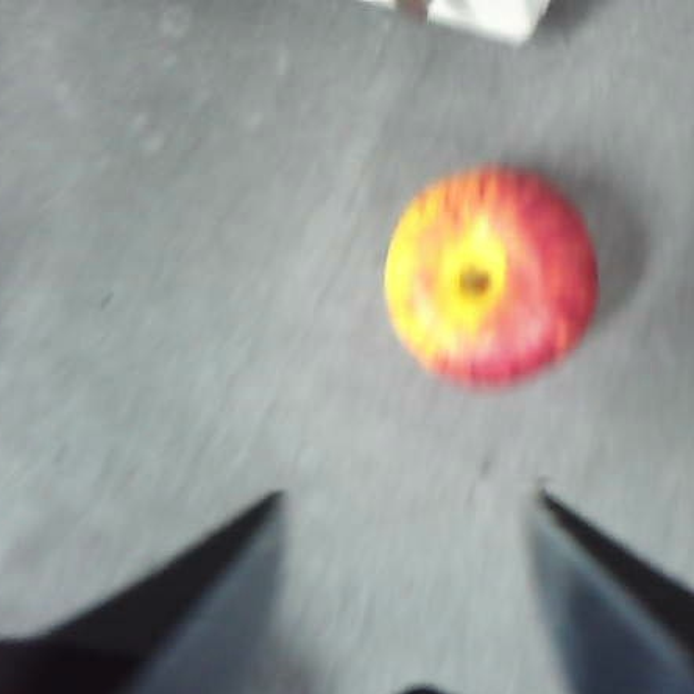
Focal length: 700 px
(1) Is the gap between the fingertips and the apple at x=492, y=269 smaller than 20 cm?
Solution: yes
